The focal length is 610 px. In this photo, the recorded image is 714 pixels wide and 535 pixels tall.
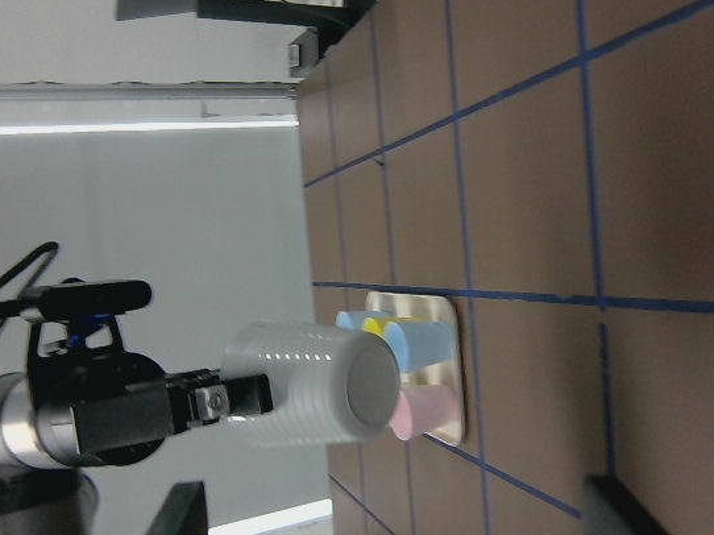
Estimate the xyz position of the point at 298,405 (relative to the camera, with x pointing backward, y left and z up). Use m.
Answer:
(-0.369, 0.036, -0.084)

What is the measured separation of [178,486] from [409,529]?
1059 mm

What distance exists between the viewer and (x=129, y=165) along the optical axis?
1.67m

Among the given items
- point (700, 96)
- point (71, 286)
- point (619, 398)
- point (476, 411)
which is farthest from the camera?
point (476, 411)

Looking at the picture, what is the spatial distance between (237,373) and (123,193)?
1424mm

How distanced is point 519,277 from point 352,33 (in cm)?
61.1

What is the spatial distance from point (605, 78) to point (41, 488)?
59.0 cm

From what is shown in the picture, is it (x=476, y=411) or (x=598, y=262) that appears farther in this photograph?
(x=476, y=411)

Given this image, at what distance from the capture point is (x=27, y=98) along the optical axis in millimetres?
1300

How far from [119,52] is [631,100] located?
1472 mm

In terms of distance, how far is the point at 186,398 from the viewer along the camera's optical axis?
329 mm

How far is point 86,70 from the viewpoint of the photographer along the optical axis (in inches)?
63.77

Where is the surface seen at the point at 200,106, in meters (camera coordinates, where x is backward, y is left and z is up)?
(-1.630, 0.419, 0.433)

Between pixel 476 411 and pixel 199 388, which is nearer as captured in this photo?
pixel 199 388

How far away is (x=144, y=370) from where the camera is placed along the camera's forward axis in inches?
15.37

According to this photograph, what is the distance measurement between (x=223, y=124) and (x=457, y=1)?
1081 mm

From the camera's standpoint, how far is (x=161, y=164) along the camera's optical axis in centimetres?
169.5

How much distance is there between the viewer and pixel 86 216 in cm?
164.0

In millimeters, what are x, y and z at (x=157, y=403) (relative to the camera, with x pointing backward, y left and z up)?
(-321, 106, -72)

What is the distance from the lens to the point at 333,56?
1201mm

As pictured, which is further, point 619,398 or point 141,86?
point 141,86

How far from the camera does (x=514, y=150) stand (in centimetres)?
70.6

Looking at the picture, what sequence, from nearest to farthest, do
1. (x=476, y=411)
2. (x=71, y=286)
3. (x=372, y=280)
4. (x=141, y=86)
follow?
1. (x=71, y=286)
2. (x=476, y=411)
3. (x=372, y=280)
4. (x=141, y=86)
